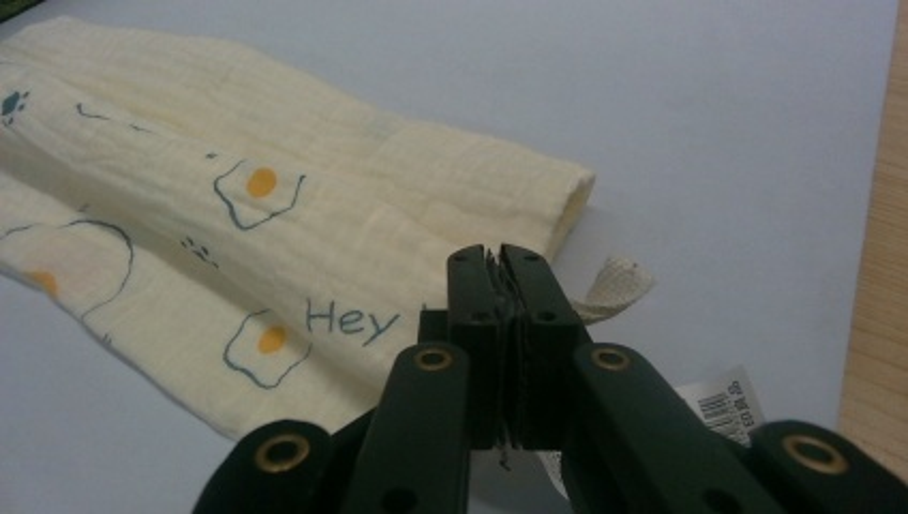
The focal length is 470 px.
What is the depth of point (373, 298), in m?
0.13
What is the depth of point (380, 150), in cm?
18.7
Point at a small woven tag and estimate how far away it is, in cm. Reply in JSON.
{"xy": [617, 285], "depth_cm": 14.0}
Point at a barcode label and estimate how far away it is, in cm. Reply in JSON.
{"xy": [722, 403], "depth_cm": 12.5}
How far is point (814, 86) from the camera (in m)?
0.20
